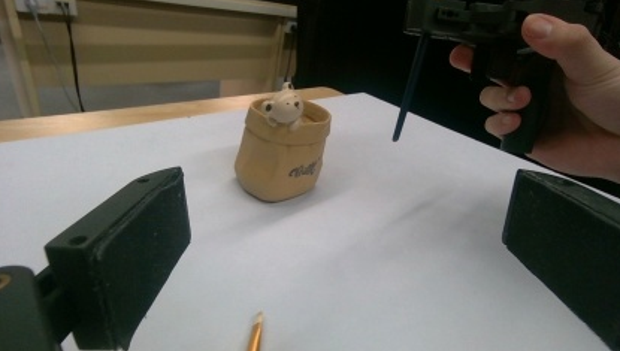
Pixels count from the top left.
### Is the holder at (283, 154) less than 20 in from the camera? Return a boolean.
True

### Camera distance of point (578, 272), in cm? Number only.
7.1

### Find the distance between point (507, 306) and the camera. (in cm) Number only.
24.2

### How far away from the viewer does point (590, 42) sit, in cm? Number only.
20.9

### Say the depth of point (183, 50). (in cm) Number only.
155.6

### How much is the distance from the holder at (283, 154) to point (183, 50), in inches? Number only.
60.1

